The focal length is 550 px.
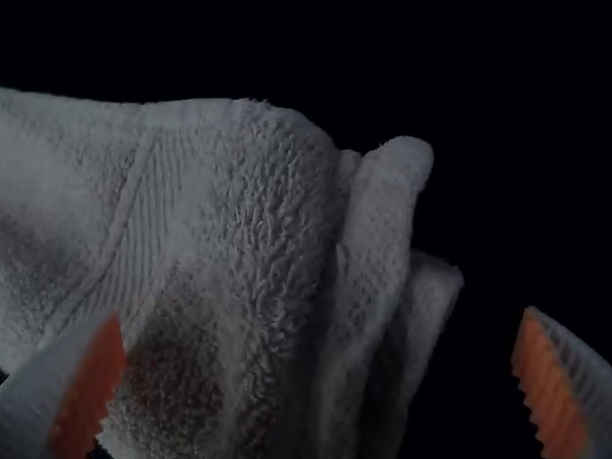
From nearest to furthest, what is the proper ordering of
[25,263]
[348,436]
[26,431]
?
[26,431] → [348,436] → [25,263]

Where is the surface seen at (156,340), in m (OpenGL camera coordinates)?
(-0.038, -0.028, -0.132)

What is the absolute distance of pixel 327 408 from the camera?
11.7cm

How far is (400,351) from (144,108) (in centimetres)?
10.7

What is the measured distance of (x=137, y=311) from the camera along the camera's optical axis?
0.14 meters

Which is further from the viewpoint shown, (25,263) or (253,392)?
(25,263)

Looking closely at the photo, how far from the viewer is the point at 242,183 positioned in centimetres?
13.2

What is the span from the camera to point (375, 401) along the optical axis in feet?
0.40

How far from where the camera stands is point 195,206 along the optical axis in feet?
0.46

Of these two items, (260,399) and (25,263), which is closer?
(260,399)

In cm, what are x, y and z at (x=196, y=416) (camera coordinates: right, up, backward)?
(-2.6, -4.4, -12.2)

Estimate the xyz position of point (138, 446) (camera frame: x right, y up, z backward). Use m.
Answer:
(-0.043, -0.055, -0.123)

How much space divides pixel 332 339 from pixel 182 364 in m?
0.04

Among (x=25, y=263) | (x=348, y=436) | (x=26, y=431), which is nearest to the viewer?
(x=26, y=431)

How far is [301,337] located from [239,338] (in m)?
0.01

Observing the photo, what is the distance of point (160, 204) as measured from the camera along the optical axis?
15.0cm

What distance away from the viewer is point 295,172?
0.428 feet

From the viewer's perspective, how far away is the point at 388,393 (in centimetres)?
12.1

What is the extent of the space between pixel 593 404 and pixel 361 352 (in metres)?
0.05

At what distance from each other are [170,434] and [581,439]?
0.310 feet

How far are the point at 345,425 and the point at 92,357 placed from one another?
2.25 inches

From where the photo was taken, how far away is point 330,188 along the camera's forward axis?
13.4cm

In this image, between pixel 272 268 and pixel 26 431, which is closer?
pixel 26 431
